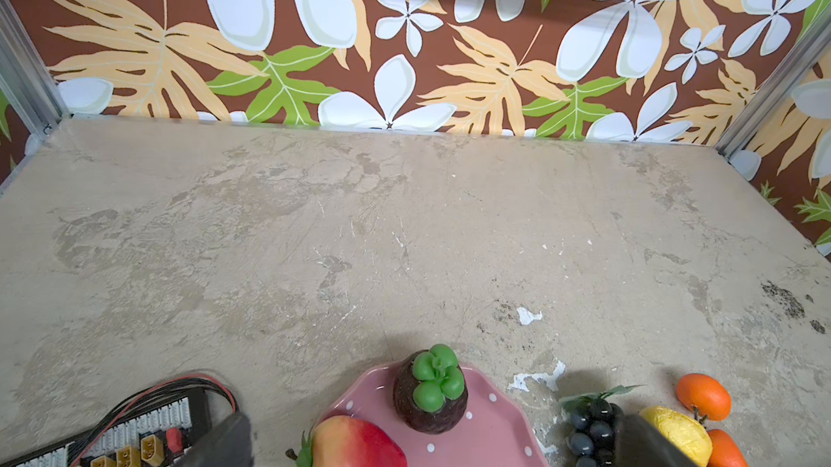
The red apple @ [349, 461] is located 18 cm from the end effector's fingertips.
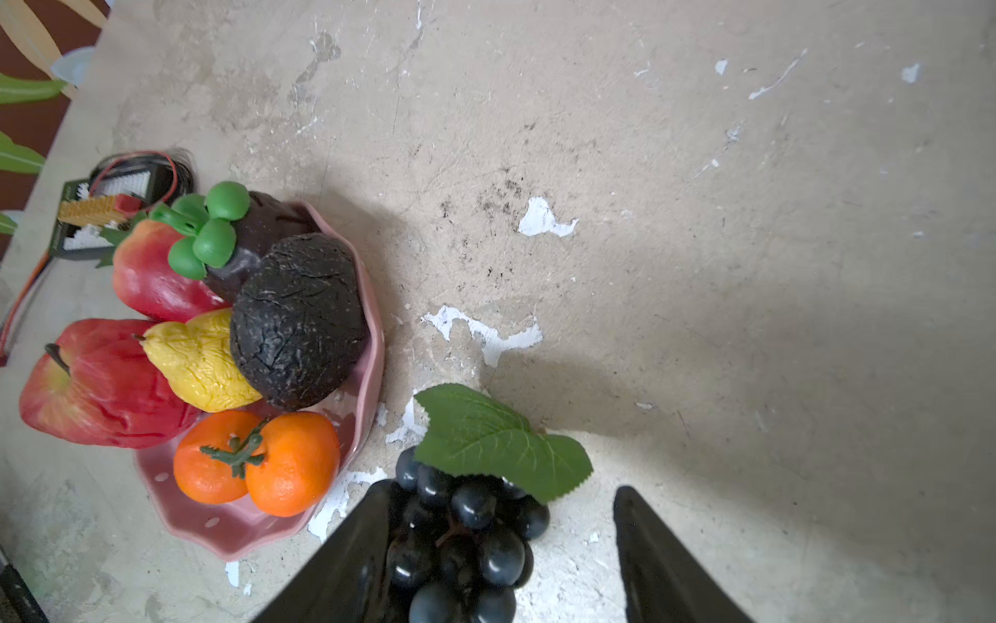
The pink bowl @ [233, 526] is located 20 cm from the end effector's fingertips.
